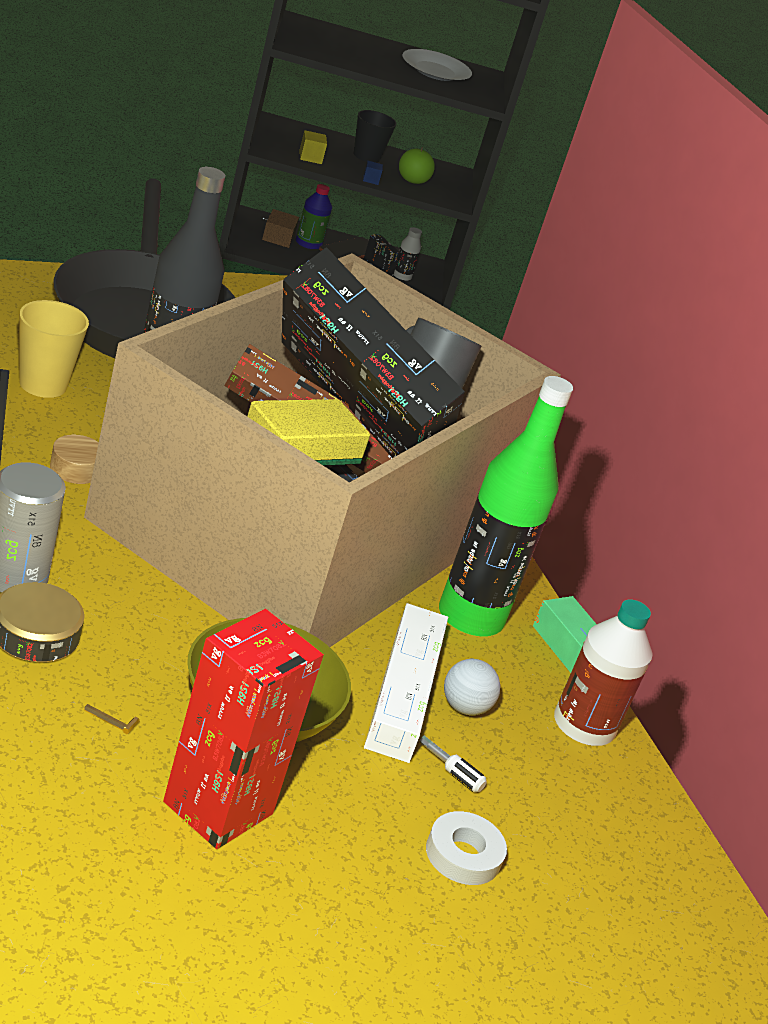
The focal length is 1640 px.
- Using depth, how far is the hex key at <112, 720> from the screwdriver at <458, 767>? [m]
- 0.33 m.
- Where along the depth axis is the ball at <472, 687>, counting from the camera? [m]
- 1.63 m.
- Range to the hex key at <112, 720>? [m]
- 1.51 m.
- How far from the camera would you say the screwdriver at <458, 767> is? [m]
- 1.57 m.
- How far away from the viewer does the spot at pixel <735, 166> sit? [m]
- 2.04 m.
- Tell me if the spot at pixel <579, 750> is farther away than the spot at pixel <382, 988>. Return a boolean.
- True
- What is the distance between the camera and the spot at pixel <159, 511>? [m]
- 1.69 m.
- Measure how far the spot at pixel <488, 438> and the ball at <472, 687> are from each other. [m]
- 0.28 m.
